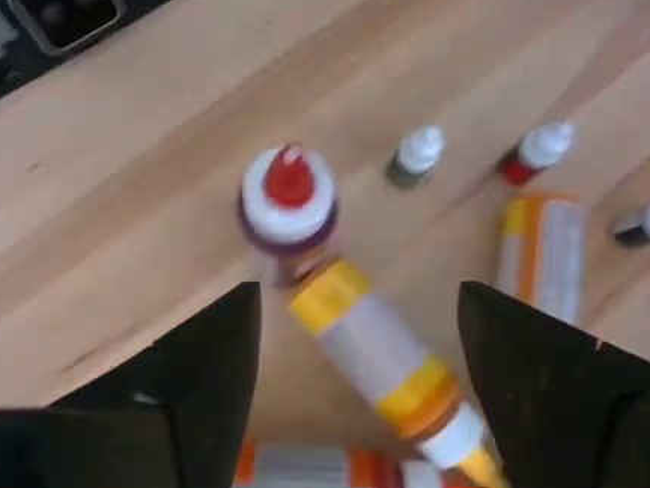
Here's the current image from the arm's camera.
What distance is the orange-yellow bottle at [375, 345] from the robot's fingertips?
Around 0.092 m

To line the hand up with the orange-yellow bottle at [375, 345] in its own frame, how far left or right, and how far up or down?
Right by 0.009 m / down by 0.057 m

